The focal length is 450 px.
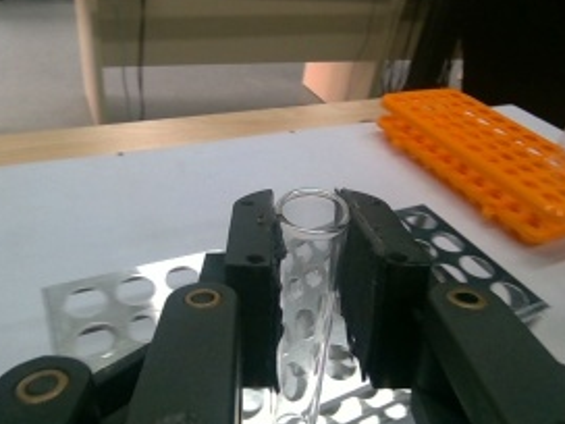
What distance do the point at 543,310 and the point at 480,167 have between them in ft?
0.71

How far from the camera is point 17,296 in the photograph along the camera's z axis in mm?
288

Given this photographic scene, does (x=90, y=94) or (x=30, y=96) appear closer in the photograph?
(x=90, y=94)

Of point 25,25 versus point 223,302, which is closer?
point 223,302

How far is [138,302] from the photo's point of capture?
208 mm

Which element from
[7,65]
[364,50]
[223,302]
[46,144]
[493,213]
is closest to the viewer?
[223,302]

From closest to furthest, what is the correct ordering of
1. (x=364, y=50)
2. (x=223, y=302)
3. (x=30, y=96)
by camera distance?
(x=223, y=302), (x=364, y=50), (x=30, y=96)

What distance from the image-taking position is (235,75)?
7.870 ft

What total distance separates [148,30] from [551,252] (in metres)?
1.37

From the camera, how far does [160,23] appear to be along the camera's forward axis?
144.4 cm

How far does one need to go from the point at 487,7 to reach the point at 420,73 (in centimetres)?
27.5

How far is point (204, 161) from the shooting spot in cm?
45.5

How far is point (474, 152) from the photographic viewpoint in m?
0.45

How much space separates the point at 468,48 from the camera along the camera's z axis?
1515 mm

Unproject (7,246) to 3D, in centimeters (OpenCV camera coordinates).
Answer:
(-20.4, 2.5, 32.2)

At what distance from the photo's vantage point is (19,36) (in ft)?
8.46

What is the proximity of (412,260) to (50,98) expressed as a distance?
225.2 cm

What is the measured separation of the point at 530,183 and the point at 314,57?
4.656 ft

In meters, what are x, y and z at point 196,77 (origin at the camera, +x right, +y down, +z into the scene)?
(-0.443, -0.685, 2.303)

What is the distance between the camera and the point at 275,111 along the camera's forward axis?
0.62 metres

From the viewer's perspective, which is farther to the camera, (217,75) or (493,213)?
(217,75)

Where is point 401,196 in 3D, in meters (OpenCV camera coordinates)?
(0.118, -0.015, 0.457)

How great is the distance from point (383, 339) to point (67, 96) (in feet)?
7.46
